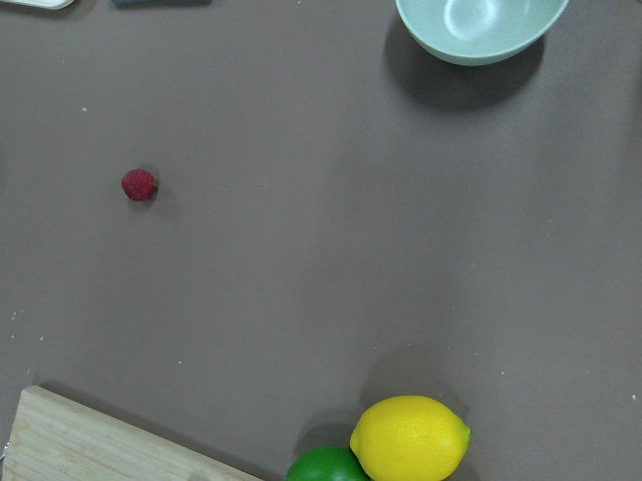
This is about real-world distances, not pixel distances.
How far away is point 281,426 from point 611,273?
1.012ft

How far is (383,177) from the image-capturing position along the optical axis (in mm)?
417

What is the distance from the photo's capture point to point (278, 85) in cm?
44.8

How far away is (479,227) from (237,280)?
0.743 ft

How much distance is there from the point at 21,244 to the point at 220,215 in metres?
0.238

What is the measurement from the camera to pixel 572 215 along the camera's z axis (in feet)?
1.241

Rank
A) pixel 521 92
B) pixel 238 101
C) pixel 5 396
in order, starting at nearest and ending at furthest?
pixel 521 92, pixel 238 101, pixel 5 396

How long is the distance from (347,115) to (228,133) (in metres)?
0.120

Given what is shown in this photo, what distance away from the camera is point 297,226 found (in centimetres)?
43.3

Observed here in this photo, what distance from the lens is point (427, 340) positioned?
0.398 m

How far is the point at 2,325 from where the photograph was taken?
506 millimetres

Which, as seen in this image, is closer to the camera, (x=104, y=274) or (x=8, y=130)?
(x=104, y=274)

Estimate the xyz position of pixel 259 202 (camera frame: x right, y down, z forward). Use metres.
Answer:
(-0.060, -0.035, 0.444)

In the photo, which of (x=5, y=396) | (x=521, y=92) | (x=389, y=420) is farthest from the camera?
(x=5, y=396)

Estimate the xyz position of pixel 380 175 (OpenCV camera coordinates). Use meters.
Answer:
(0.053, -0.057, 0.418)

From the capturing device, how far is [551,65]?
39.0 cm

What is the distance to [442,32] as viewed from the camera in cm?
40.0

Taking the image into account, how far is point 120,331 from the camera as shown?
0.470 meters

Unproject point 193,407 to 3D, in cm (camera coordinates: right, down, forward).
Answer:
(-12.4, 16.2, 44.5)

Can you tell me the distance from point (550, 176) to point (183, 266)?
34.4 centimetres

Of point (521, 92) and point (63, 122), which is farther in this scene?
point (63, 122)

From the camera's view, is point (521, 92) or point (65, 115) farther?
point (65, 115)

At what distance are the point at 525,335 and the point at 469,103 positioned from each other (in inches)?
7.95
